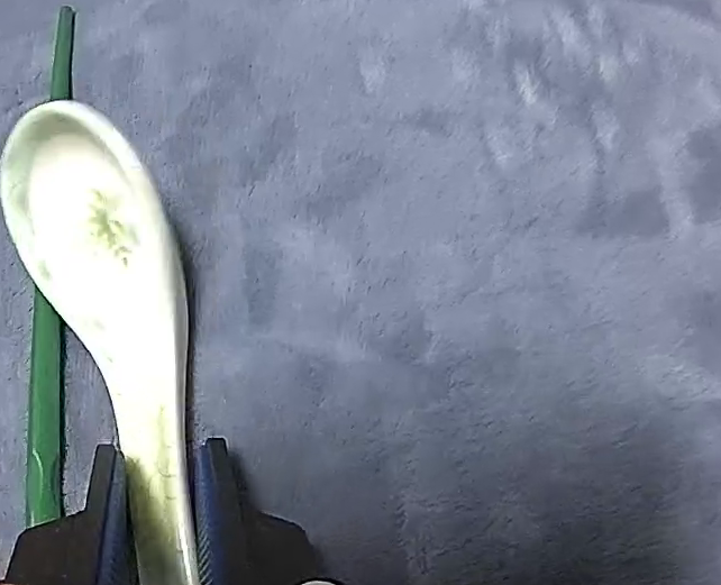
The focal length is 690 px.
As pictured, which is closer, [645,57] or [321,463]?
[321,463]

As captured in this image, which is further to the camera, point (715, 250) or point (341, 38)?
point (341, 38)

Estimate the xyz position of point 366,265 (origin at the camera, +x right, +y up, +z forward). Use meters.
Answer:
(0.001, 0.005, 0.140)

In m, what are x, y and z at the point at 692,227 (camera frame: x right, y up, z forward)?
(0.072, 0.013, 0.137)

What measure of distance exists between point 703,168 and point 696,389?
51 mm

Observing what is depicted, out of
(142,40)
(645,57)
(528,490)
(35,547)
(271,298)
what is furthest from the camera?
(142,40)

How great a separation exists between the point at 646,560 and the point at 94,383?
112mm

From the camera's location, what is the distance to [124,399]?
0.403 feet

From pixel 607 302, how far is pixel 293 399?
6.4 cm

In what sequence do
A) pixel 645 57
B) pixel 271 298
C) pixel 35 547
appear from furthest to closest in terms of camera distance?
1. pixel 645 57
2. pixel 271 298
3. pixel 35 547

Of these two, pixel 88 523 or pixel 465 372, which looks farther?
pixel 465 372

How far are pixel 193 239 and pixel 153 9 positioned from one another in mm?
85

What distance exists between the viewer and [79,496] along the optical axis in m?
0.123

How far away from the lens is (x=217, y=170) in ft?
0.510

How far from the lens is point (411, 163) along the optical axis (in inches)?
5.93

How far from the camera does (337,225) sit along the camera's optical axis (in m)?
0.145

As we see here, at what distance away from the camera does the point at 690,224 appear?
137mm

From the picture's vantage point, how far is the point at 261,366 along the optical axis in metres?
0.132

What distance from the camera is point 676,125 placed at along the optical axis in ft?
0.489

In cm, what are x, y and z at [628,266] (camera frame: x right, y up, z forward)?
(5.5, 0.5, 13.4)

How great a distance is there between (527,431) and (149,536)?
0.069 metres

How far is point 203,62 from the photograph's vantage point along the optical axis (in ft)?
0.566

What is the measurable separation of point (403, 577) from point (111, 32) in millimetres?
165
